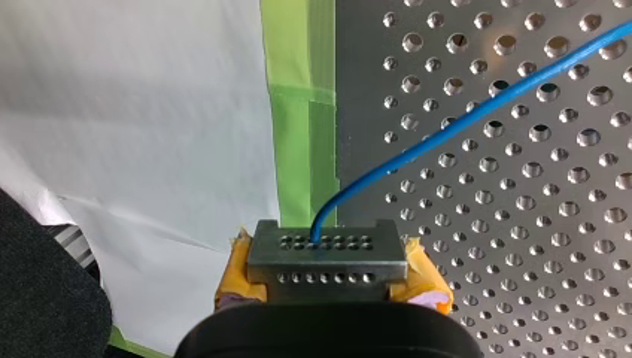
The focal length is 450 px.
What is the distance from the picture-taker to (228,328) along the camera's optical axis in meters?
0.080

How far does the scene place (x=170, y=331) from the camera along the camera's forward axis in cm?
49.1

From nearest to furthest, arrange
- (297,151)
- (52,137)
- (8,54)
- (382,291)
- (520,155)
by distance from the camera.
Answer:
(382,291)
(520,155)
(297,151)
(8,54)
(52,137)

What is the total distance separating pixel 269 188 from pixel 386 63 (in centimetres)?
12.3

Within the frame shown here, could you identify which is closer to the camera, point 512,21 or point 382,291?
point 382,291

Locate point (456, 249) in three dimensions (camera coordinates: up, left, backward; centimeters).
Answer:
(-3.5, -8.3, -26.8)

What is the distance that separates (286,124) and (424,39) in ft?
0.307

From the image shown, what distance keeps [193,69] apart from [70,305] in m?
0.342

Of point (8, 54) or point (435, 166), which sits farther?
point (8, 54)

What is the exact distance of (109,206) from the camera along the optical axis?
0.419m

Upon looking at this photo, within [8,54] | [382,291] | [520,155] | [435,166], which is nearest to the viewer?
[382,291]

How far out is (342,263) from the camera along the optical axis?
0.378 ft

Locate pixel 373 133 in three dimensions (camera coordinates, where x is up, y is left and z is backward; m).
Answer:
(0.032, -0.030, -0.244)

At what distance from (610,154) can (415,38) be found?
10.3 cm

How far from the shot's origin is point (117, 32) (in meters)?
0.281

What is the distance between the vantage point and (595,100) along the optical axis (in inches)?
7.66

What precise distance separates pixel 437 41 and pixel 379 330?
0.534ft

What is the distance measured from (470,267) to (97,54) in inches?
10.93

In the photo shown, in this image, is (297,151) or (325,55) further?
(297,151)

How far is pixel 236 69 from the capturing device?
0.260 m

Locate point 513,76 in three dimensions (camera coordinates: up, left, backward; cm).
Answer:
(5.1, -8.7, -20.1)

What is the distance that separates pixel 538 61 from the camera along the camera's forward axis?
7.60 inches

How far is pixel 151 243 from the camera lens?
42.0 centimetres
